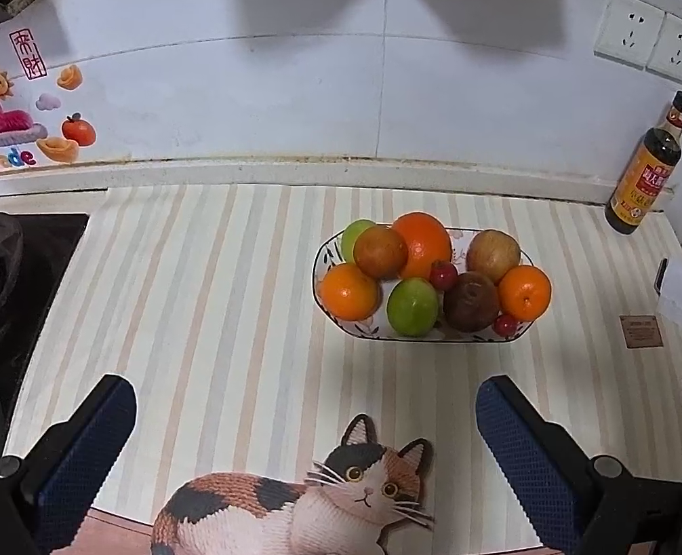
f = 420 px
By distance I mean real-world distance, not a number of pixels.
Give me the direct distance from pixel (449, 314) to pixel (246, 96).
14.2 in
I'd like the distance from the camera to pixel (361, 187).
23.5 in
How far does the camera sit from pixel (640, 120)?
18.1 in
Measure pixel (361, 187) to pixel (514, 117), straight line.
9.6 in
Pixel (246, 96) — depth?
19.0 in
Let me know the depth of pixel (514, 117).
19.3 in
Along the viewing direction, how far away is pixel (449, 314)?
17.5 in
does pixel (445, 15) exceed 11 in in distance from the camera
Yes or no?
yes
